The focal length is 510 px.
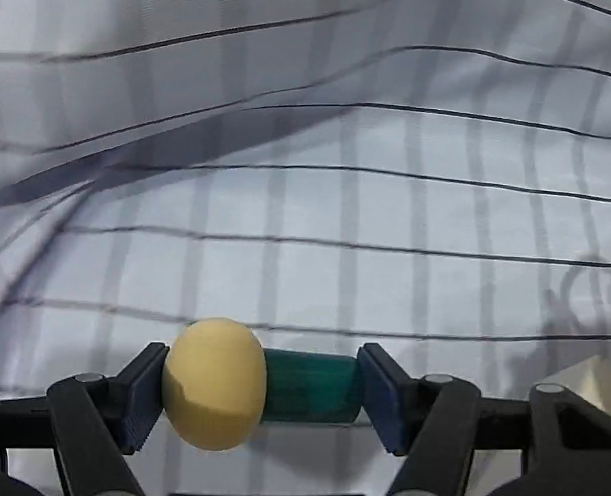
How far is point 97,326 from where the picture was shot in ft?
0.644

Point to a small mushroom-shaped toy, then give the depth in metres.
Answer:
[257,383], 0.129 metres

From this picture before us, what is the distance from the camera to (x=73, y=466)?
0.066m

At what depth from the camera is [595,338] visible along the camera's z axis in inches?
8.54

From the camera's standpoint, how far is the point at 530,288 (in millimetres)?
229

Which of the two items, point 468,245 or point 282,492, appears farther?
point 468,245

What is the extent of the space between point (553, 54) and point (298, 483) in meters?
0.238

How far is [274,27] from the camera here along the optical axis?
0.176 meters

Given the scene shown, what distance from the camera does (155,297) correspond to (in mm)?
207

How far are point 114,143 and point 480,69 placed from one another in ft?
0.601

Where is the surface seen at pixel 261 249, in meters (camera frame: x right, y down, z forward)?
(-0.019, 0.001, 0.224)

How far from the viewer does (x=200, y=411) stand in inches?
4.85

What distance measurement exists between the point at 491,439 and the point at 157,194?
0.184 metres

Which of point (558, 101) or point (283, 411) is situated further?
point (558, 101)

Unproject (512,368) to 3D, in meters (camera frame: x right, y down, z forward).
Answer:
(0.093, 0.054, 0.210)

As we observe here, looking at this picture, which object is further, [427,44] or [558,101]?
[558,101]

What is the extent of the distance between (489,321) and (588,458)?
160 mm

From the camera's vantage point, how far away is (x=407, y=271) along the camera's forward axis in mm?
226
